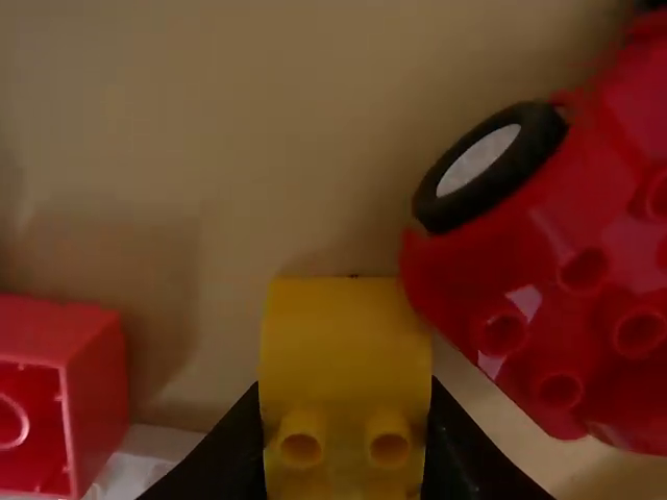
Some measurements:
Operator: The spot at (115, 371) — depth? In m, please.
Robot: 0.09 metres
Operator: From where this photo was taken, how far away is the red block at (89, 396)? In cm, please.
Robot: 8 centimetres
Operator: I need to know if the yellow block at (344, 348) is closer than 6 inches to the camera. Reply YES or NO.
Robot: YES
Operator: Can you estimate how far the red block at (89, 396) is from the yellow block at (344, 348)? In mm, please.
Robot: 52 millimetres
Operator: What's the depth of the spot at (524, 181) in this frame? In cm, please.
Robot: 5 centimetres
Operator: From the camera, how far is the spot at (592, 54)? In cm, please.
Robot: 7 centimetres
